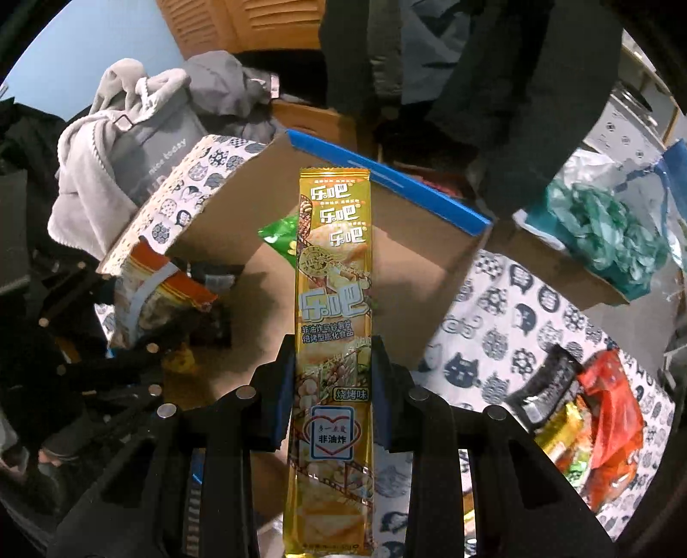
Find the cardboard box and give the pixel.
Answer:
(430, 309)

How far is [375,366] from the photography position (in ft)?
0.32

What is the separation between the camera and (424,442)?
0.06 m

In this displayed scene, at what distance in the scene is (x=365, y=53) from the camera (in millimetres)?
357

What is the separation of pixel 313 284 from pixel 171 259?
18.3cm

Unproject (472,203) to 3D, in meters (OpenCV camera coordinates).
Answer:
(0.338, -0.180, 0.557)

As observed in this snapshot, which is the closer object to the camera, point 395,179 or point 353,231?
point 353,231

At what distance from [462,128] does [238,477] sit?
56.5 cm

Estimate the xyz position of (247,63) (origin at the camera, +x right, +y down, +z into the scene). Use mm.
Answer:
(-285, -715, 633)

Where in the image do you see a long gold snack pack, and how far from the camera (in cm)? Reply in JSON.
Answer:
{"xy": [333, 344], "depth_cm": 10.7}

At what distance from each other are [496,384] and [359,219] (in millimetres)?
239

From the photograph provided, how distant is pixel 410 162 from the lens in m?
0.67

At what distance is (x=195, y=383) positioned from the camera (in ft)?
0.89

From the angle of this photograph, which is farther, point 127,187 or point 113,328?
point 127,187

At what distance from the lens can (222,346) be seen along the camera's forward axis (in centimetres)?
28.7

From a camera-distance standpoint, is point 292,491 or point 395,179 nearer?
point 292,491

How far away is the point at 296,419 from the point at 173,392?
213 mm

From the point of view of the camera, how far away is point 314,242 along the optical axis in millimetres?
127

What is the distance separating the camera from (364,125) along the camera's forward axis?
2.190 feet
